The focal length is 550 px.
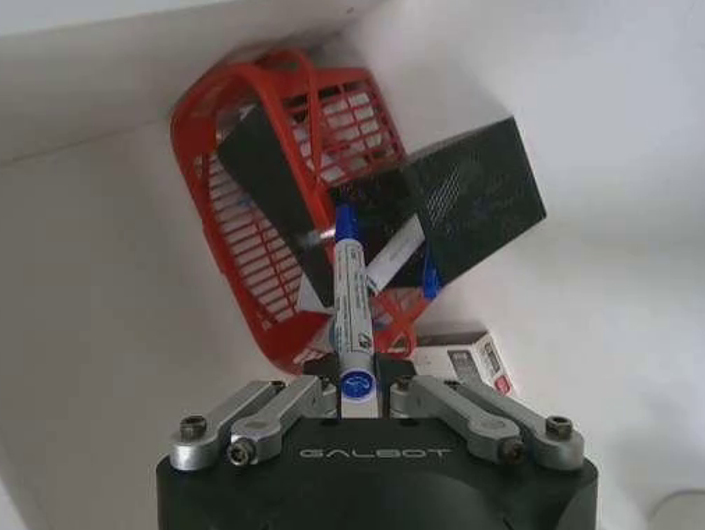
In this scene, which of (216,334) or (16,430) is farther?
(216,334)

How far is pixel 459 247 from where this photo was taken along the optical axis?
1.039ft

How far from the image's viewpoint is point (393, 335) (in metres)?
0.400

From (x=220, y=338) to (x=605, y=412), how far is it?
0.322 m

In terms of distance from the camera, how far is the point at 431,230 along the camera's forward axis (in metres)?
0.303

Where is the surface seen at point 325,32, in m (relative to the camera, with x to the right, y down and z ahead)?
(-0.021, -0.181, 0.417)

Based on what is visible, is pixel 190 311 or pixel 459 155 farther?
pixel 190 311

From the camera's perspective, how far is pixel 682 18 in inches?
10.54

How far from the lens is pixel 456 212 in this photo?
317 millimetres

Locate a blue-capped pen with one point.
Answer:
(349, 304)

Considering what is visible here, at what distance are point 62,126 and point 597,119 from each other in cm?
35.1

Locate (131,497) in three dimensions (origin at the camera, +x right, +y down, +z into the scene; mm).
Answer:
(-182, 191, 446)

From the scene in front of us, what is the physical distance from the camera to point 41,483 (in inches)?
16.04

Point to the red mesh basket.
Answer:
[255, 228]

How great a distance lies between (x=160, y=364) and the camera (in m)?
0.469

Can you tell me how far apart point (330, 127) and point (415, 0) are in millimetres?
105

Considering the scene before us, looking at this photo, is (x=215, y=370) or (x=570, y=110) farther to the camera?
(x=215, y=370)

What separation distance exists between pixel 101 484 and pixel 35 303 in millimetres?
154

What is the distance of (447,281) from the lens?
0.307 meters
